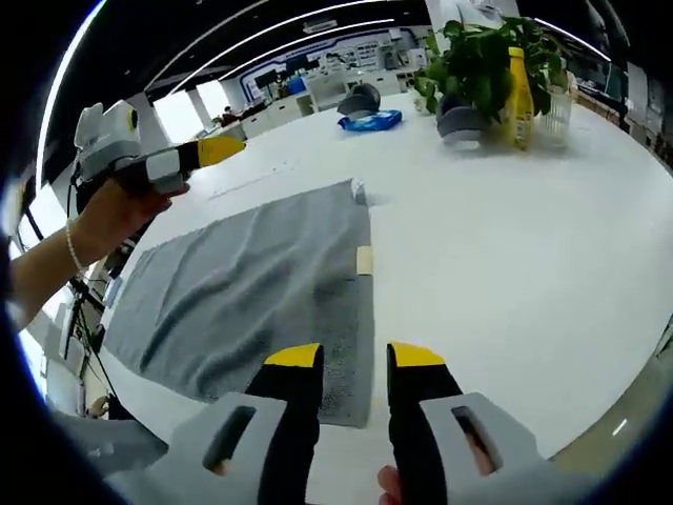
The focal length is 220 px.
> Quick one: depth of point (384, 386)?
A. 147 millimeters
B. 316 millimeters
A
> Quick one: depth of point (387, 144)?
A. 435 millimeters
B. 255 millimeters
A
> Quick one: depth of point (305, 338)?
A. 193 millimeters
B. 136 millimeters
A
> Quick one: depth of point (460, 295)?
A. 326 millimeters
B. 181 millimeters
B
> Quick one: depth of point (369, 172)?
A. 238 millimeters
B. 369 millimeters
B
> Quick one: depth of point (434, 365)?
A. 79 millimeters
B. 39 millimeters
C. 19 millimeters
A
